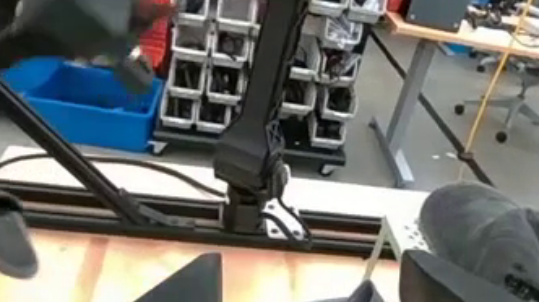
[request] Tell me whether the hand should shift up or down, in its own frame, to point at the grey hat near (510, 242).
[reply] Down
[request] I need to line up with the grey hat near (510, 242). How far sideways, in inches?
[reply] Right: 8.0 in
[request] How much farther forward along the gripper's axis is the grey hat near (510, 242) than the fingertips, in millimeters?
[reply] 304 mm
